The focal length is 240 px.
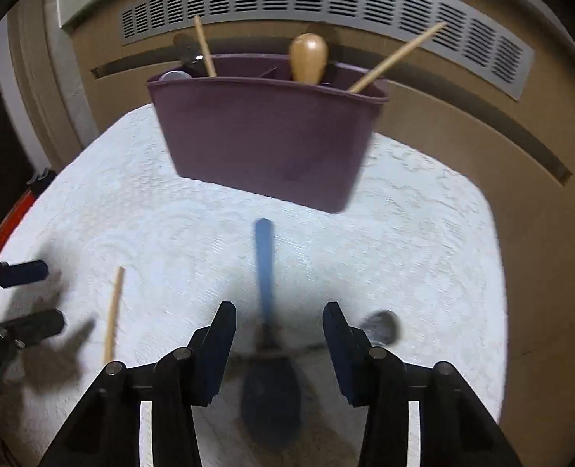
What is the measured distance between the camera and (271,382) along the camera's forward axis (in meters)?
0.116

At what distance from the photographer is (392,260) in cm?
16.9

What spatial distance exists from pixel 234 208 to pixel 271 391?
0.463 ft

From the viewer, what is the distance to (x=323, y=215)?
194mm

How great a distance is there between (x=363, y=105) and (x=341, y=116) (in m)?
0.016

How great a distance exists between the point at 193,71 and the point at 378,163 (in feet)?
0.706

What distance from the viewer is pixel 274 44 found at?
0.220 metres

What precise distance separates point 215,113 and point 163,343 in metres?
0.159

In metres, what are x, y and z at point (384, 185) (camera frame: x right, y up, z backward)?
(0.097, 0.048, -0.221)

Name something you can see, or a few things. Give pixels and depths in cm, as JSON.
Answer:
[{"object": "metal spoon", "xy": [381, 326], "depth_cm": 13.8}, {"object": "purple utensil caddy", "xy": [264, 136], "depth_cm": 15.7}, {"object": "wooden spoon", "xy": [309, 59], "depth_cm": 15.2}, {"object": "blue spoon", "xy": [266, 287], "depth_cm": 15.2}]

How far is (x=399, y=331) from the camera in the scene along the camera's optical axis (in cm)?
13.6

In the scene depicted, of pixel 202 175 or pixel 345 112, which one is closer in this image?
pixel 345 112

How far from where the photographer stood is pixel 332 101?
0.401 feet

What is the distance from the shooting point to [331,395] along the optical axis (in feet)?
0.367

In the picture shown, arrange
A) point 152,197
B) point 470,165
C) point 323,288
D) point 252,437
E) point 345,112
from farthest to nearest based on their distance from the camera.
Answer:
point 470,165 → point 152,197 → point 323,288 → point 345,112 → point 252,437

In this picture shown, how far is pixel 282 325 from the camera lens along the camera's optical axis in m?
0.137

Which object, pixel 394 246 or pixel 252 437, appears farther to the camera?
pixel 394 246

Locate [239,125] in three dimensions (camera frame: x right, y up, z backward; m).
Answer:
(-0.033, 0.076, -0.154)
